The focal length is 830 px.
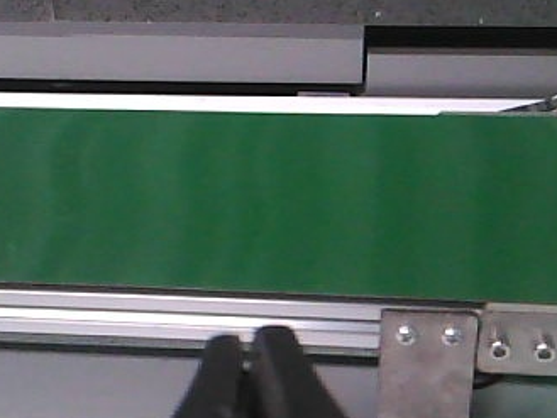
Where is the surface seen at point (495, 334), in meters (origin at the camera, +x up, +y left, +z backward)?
(-0.043, -0.074, -0.294)

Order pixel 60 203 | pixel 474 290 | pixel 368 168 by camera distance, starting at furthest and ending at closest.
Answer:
pixel 368 168 > pixel 60 203 > pixel 474 290

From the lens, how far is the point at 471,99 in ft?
1.997

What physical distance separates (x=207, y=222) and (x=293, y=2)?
273 mm

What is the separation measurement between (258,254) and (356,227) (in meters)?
0.043

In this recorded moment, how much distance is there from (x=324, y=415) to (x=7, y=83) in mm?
595

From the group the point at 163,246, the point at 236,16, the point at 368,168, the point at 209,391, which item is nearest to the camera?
the point at 209,391

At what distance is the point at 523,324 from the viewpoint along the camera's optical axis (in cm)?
29.1

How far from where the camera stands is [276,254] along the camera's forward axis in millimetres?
320

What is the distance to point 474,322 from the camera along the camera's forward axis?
0.965ft

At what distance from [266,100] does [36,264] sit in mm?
322

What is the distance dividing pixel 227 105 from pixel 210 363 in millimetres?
506

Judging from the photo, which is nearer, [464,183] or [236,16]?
[464,183]

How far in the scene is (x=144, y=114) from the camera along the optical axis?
0.426 meters

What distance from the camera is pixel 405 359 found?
30.4 centimetres

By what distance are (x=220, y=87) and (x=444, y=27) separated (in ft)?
0.552

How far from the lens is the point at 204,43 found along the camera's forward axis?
604 mm

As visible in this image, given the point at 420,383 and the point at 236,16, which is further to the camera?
the point at 236,16

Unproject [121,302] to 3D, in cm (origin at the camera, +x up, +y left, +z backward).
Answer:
(-3.4, 5.8, -30.4)

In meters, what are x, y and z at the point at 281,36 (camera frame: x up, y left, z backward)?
(0.125, -0.002, -0.596)

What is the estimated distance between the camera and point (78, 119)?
1.384 feet

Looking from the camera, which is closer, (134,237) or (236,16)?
(134,237)

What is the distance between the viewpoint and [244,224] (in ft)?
1.112
